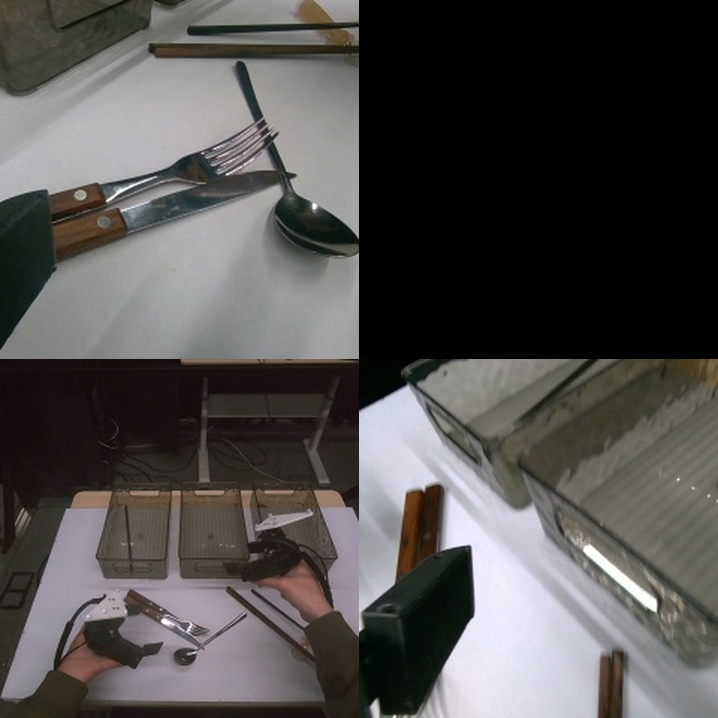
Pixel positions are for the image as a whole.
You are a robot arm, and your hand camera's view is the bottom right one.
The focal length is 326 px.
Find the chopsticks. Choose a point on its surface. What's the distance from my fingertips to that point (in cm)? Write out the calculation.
Where the fingertips would meet: pixel (594, 557), depth: about 11.2 cm
Chopsticks: pixel (610, 685), depth: about 18.8 cm
Ahead = object depth - fingertip depth = 18.8 - 11.2 = 7.6 cm
Right of the fingertips: about 1.6 cm
Down from the fingertips: about 7.9 cm
Distance = sqrt(ahead^2 + right^2 + down^2) = sqrt(7.6^2 + 1.6^2 + 7.9^2) = 11.1 cm
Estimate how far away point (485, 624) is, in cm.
22.7
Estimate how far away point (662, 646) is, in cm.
19.9
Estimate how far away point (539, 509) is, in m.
0.23
